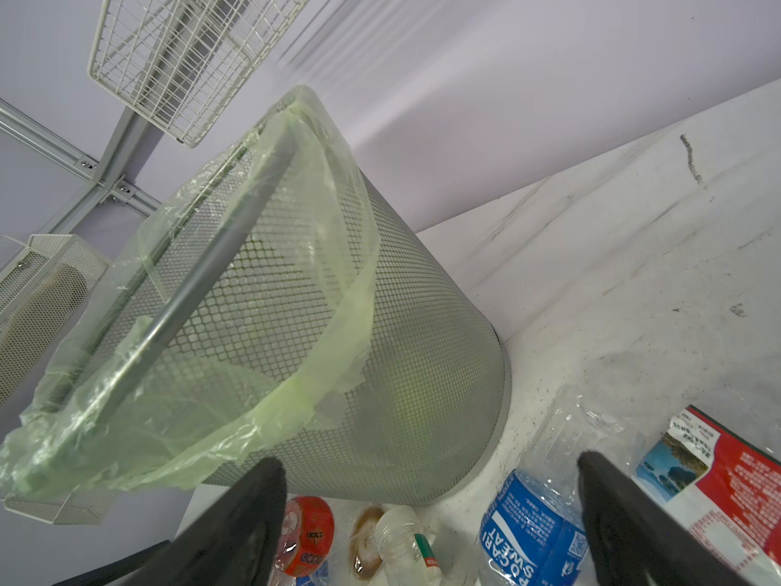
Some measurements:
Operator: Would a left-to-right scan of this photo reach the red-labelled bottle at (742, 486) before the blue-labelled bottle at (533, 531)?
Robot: no
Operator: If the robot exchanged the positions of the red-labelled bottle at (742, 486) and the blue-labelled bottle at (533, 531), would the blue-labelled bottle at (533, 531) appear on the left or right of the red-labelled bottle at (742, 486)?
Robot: right
